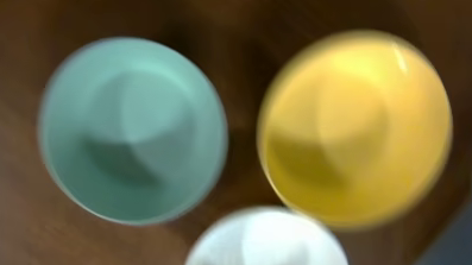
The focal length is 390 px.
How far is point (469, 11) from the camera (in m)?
0.27
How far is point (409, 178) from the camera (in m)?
0.27
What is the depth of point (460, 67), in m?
0.28
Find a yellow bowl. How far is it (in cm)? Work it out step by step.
Location: (357, 126)
Endpoints: (308, 49), (401, 212)
Span in pixels = sqrt((401 - 308)^2 + (212 - 49)^2) = 188 px
True span: about 13.2 cm
Distance from the camera = focal length * true span / span in pixels = 390 * 13.2 / 188 = 27.4 cm
